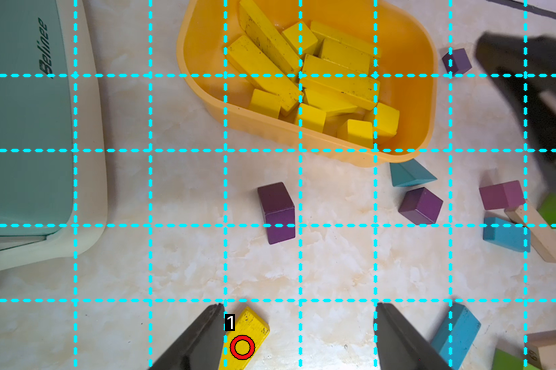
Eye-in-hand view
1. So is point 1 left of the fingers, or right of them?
Left.
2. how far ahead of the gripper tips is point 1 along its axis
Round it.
6 cm.
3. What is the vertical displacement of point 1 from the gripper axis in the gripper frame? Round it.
12 cm down.
